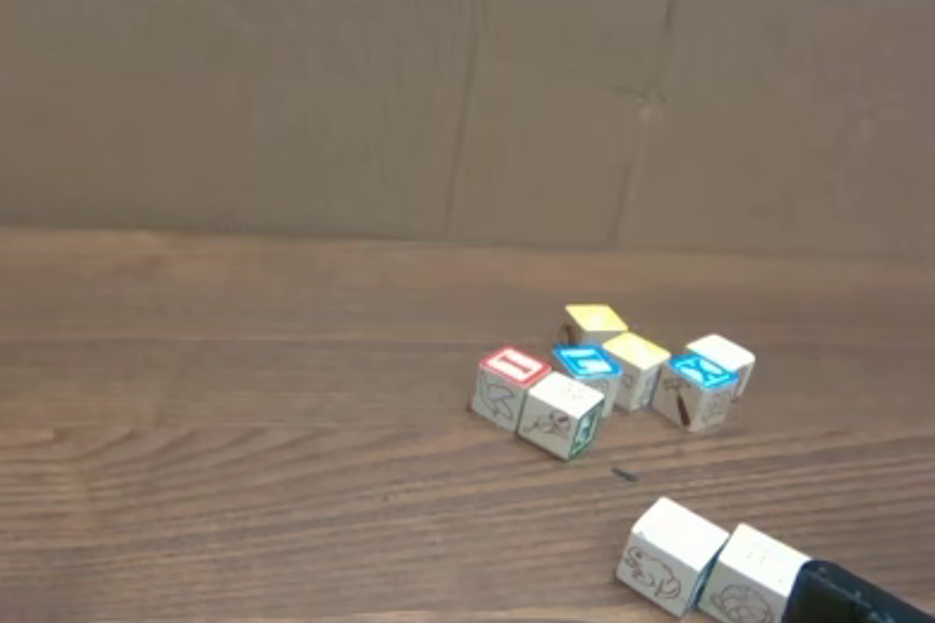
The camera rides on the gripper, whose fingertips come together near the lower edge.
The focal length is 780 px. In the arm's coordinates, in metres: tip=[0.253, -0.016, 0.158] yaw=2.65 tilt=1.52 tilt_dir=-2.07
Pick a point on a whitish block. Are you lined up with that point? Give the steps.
Whitish block: pixel (677, 540)
Going straight down, the gripper lands: below the picture
Gap right in the picture ≈ 0.143 m
Gap up in the picture ≈ 0.166 m
Picture right, in the arm's axes = (cos(yaw), sin(yaw)) = (cos(2.65), sin(2.65)) = (-0.882, 0.472)
Picture up, in the arm's axes = (-sin(yaw), cos(yaw)) = (-0.472, -0.882)
Move = gap right × picture right + gap up × picture up = 0.143 × (-0.882, 0.472) + 0.166 × (-0.472, -0.882) = (-0.204, -0.079) m
New position = tip + move = (0.253, -0.016) + (-0.204, -0.079) = (0.049, -0.095) m
Length of the move = √((-0.204)² + (-0.079)²) = 0.219 m
Lined up (within 0.02 m)? 0.219 ≥ 0.02, so no
